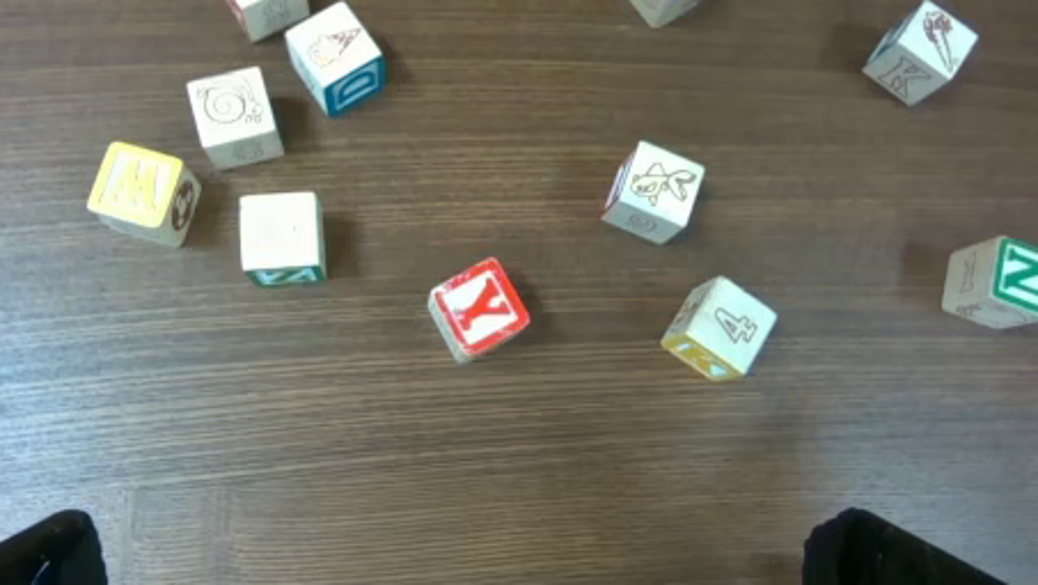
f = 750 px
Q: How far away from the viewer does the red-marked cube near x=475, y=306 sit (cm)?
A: 29.1 cm
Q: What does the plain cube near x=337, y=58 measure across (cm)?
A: 3.3 cm
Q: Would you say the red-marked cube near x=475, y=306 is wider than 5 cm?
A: No
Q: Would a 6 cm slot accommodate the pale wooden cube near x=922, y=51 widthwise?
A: Yes
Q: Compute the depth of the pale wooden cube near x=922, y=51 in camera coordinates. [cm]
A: 33.8 cm
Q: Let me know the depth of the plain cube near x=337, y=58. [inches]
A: 12.2 in
